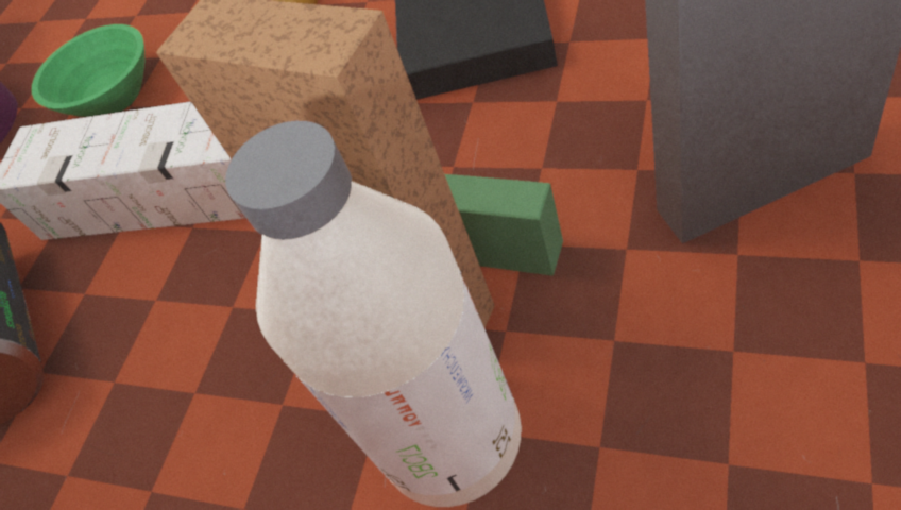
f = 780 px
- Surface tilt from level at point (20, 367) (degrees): 90°
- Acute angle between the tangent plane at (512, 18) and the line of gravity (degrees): 90°
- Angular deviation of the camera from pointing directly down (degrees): 38°
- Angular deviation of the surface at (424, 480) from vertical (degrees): 0°
